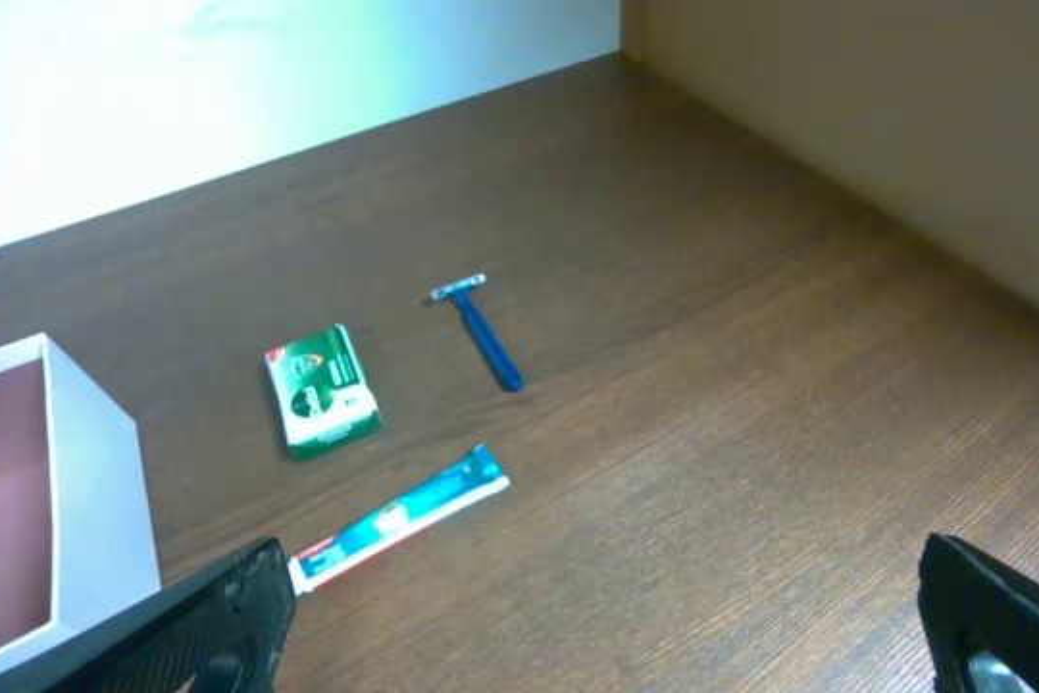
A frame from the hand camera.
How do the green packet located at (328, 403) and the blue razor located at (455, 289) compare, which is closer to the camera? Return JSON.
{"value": "green packet"}
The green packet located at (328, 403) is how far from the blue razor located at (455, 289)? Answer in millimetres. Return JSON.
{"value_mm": 141}
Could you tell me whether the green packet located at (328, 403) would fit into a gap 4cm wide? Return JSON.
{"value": false}
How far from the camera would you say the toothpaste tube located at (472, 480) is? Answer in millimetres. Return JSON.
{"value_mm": 383}
